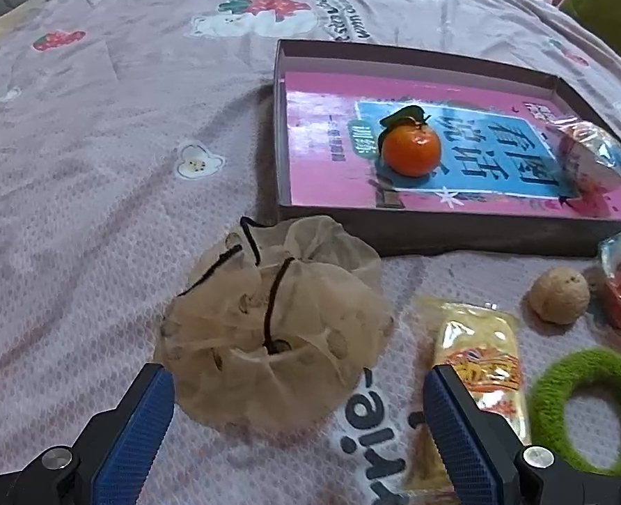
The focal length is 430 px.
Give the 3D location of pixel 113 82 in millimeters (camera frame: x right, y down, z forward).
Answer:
(-176, -153, 335)

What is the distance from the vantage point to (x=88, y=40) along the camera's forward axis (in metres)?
0.402

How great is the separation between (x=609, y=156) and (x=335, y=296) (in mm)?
242

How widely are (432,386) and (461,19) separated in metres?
0.598

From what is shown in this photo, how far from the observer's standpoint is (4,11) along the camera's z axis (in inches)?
23.63

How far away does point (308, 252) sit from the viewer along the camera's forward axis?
18.1 cm

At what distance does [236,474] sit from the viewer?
0.145m

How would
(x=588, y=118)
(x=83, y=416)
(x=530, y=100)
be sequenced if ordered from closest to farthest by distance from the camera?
(x=83, y=416) → (x=588, y=118) → (x=530, y=100)

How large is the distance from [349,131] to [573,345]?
21.0 centimetres

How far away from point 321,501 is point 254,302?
0.260 feet

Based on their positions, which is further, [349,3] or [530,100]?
[349,3]

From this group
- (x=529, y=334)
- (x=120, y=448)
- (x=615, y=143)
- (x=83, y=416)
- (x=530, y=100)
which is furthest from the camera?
(x=530, y=100)

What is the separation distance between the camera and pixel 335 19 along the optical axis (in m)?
0.473

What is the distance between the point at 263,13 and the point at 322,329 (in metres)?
0.450

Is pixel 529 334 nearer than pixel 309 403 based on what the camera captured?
No

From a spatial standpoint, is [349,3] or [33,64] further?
[349,3]

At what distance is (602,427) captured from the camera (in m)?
0.154

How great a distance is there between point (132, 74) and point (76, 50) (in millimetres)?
118

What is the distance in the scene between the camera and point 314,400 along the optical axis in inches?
6.26

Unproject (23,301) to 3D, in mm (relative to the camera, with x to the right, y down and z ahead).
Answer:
(-144, 25, 181)

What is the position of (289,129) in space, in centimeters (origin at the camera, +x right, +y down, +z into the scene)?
(-1.5, -8.9, 30.3)

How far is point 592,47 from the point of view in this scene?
533mm

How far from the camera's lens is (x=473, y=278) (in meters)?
0.221
